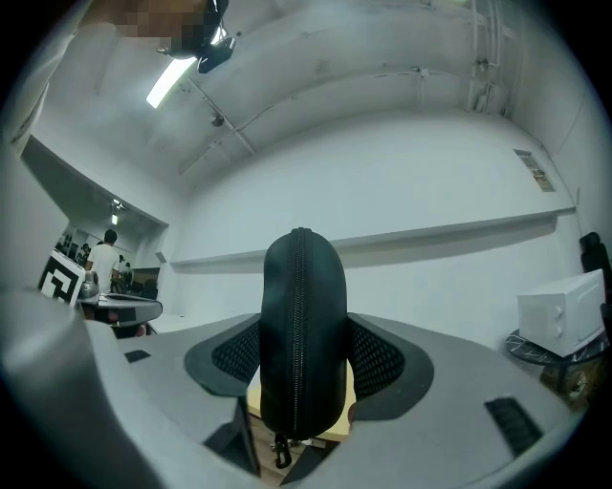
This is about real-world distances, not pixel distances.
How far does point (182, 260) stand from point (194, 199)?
132.4 cm

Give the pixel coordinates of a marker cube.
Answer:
(58, 278)

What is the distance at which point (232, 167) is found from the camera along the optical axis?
2052 millimetres

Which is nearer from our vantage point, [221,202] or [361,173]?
[361,173]

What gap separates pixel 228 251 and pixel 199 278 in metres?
0.850

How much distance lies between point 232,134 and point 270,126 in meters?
0.599

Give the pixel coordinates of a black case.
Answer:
(303, 314)

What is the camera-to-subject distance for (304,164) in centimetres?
132.8

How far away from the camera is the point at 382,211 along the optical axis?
858 millimetres

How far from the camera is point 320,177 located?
1175 millimetres

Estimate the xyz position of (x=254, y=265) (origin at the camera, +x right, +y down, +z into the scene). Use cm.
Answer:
(-48.1, 21.4, 133.5)

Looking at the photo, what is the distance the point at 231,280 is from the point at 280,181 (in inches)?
44.60

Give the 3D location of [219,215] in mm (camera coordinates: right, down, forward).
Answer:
(-1069, -357, 1634)

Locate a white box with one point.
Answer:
(561,322)

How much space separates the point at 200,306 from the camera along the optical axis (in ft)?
4.842

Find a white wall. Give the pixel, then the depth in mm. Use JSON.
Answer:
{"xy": [412, 191], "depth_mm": 813}

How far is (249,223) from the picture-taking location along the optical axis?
4.325 ft

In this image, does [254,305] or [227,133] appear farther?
[227,133]

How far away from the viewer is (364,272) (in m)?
0.934

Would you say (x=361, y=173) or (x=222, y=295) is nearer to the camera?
(x=361, y=173)

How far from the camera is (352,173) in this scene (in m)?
1.060
